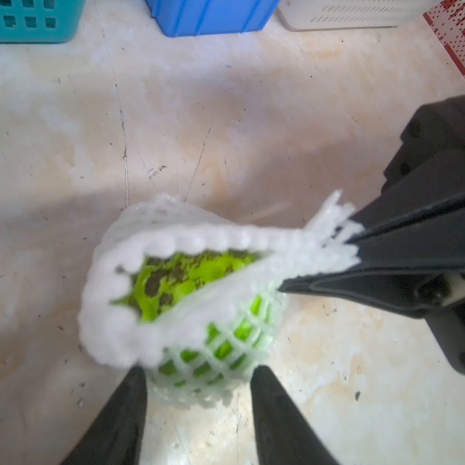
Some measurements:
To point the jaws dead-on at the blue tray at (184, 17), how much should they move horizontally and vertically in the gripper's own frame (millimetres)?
Move 10 mm left and 135 mm up.
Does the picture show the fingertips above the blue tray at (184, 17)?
No.
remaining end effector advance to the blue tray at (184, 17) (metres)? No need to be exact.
Close to 0.19 m.
